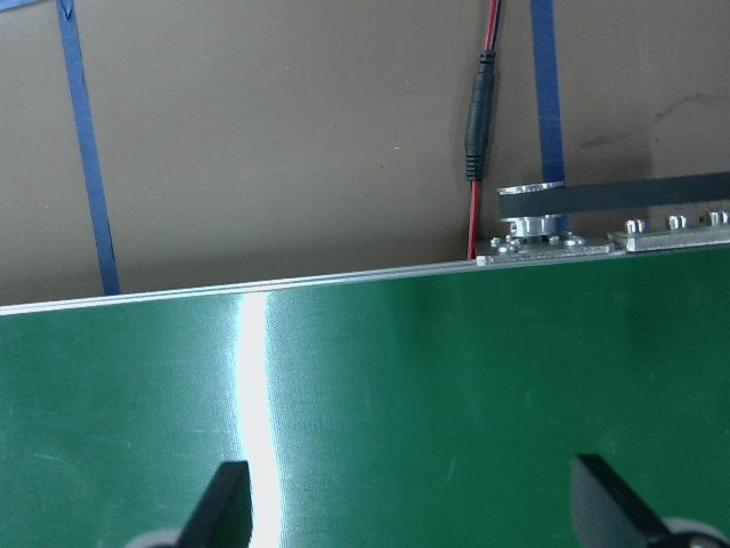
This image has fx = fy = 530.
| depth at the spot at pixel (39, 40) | 11.3 in |
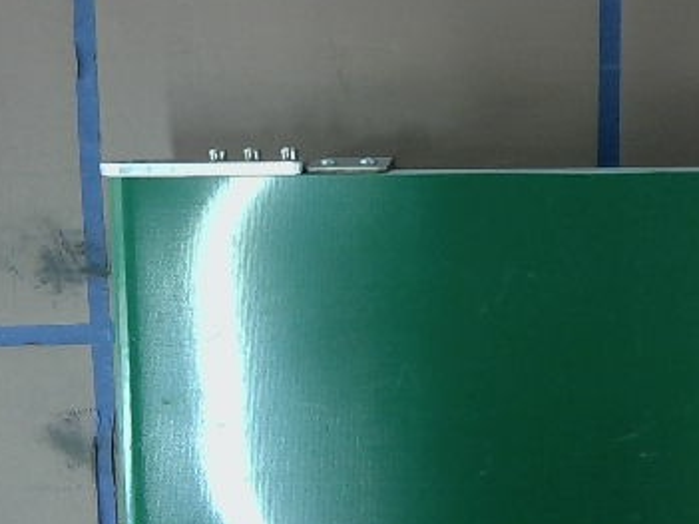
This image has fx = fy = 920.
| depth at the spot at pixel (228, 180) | 14.4 in |
